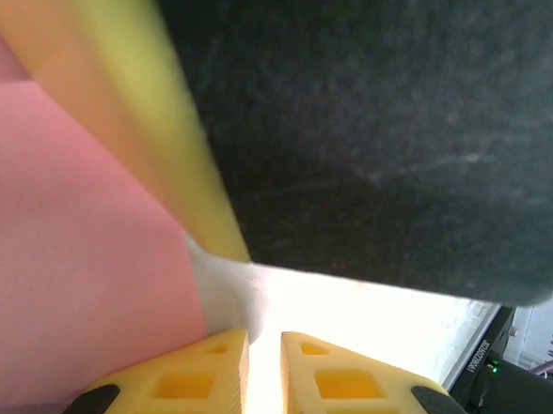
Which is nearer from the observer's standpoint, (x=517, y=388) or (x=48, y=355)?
(x=48, y=355)

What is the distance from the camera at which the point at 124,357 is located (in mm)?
70

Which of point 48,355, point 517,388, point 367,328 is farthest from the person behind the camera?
point 517,388

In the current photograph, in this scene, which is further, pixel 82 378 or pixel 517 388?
pixel 517 388

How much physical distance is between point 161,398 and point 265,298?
0.140 ft

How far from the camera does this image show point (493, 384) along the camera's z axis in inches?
12.21

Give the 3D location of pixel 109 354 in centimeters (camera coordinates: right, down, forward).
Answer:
(-3.1, 2.8, 6.8)

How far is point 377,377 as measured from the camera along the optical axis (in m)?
0.067

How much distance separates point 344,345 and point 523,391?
9.94 inches

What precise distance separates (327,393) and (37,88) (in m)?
0.072

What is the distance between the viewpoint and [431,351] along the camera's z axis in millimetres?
233

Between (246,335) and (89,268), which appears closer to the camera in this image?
(89,268)

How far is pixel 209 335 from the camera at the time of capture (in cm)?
8.6

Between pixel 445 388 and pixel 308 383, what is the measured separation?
285 millimetres

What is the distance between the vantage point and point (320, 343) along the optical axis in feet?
0.267

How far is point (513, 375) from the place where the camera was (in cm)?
30.9

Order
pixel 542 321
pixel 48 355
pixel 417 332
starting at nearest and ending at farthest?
pixel 48 355 → pixel 417 332 → pixel 542 321

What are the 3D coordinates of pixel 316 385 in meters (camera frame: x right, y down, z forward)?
(0.007, 0.031, 0.064)

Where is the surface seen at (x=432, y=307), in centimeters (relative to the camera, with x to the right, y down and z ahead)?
(8.8, 5.7, 21.2)

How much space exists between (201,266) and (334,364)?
0.110 feet

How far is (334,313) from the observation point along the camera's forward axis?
128 mm

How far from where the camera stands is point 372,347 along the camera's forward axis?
0.161 meters

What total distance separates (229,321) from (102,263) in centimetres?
3.8
